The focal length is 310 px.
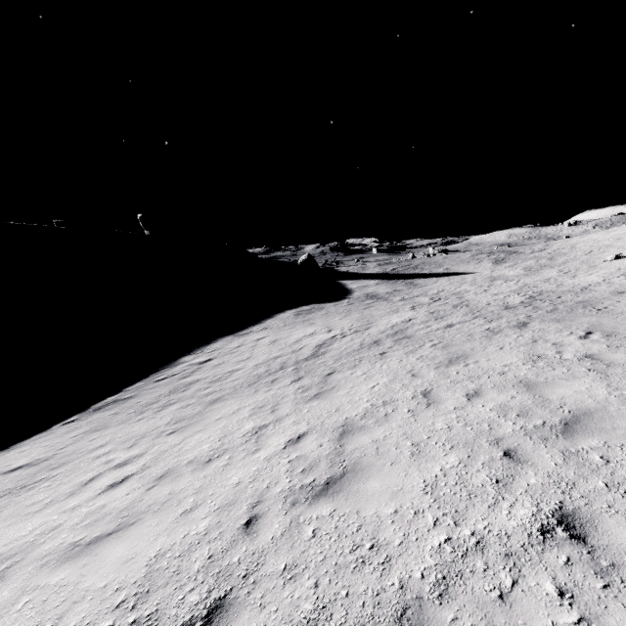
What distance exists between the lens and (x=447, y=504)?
13.9 ft

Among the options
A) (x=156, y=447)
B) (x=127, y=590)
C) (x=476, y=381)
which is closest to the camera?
(x=127, y=590)

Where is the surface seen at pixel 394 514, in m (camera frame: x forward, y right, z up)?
(4.30, 1.12, -2.78)

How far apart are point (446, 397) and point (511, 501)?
3258 mm

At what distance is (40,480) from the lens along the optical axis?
8203 mm

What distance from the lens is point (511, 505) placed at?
13.0 ft

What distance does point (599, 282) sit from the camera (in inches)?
711

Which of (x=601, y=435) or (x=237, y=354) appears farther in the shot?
(x=237, y=354)

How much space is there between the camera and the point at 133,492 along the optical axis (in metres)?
6.58

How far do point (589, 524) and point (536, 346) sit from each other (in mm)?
6741

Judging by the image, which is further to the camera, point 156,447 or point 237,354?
point 237,354

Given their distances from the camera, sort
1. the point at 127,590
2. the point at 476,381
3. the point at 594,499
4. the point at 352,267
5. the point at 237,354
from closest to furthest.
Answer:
the point at 594,499, the point at 127,590, the point at 476,381, the point at 237,354, the point at 352,267

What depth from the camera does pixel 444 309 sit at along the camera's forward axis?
706 inches

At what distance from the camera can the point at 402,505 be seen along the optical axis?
444 centimetres

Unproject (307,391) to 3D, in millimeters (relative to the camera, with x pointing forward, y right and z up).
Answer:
(9836, -169, -2474)

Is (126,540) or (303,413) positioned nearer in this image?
(126,540)

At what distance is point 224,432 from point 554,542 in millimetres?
7106

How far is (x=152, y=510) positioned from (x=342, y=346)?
9.54 meters

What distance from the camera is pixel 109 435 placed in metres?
10.1

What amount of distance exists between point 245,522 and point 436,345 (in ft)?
28.4

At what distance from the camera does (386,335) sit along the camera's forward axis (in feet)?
47.3

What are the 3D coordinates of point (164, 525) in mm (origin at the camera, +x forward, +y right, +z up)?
(5305, -2511, -3606)

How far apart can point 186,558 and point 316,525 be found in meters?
1.93
